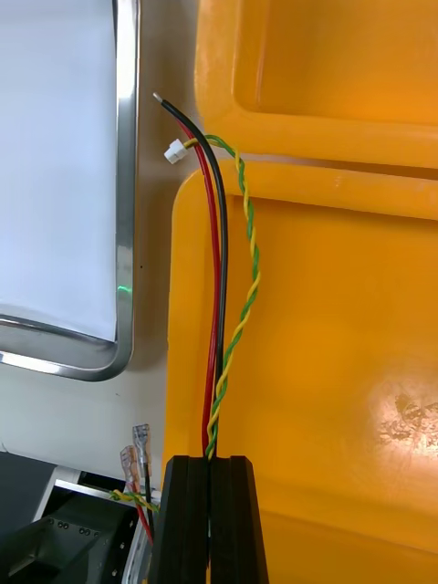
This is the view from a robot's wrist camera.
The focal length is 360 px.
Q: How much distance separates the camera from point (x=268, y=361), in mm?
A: Roughly 255 millimetres.
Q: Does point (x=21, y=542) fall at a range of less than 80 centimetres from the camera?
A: yes
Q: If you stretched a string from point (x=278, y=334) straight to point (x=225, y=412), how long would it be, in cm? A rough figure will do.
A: About 8 centimetres apart.
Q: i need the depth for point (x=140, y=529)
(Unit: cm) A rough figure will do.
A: It's roughly 57 centimetres from the lens.
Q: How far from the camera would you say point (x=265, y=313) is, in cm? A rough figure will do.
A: I'd say 24 centimetres.
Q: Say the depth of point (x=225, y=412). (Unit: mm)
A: The camera is 278 millimetres from point (x=225, y=412).
